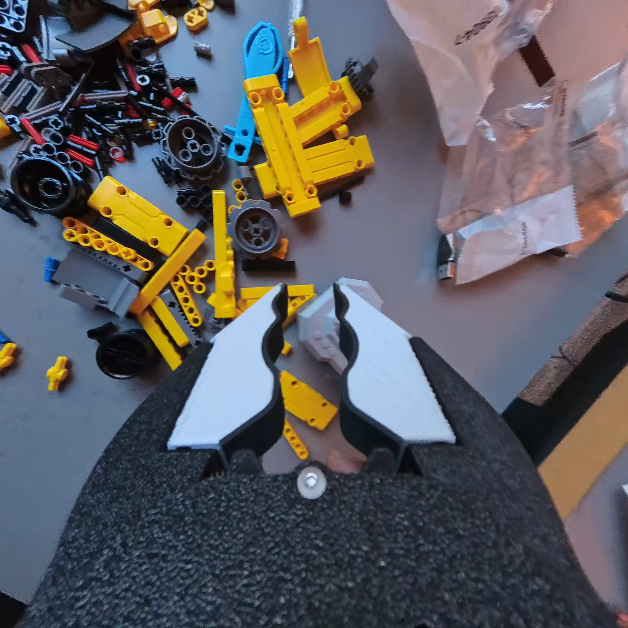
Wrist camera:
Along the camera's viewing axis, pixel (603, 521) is 189 mm out.
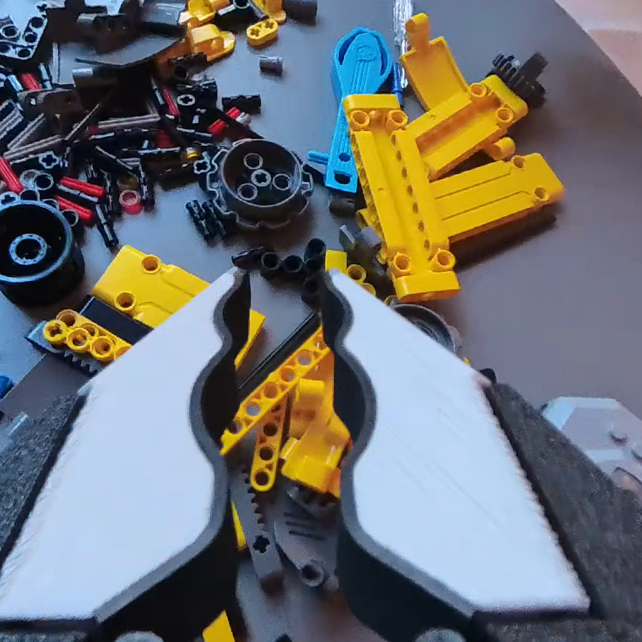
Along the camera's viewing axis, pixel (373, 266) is 207 mm out.
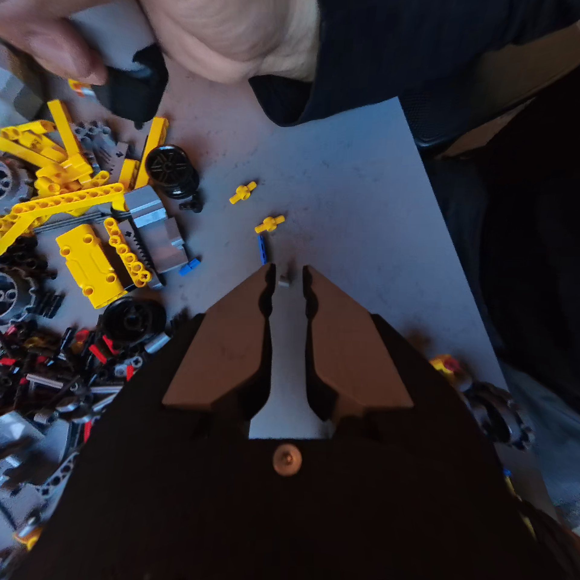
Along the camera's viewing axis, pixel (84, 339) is 165 mm out.
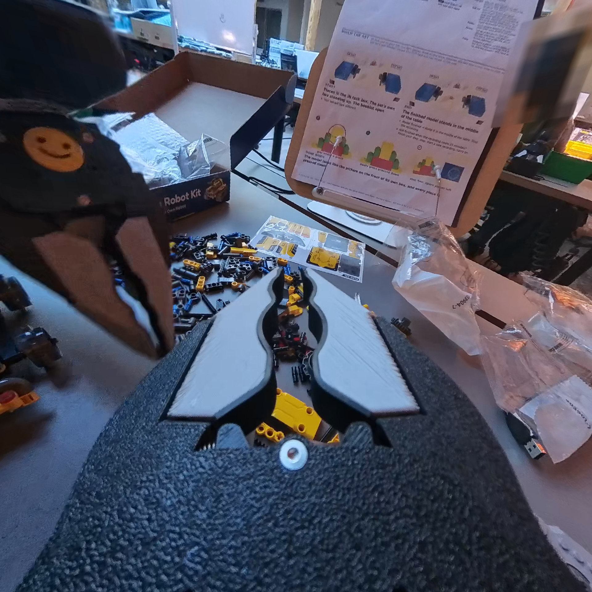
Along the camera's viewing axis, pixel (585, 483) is 223 mm out.
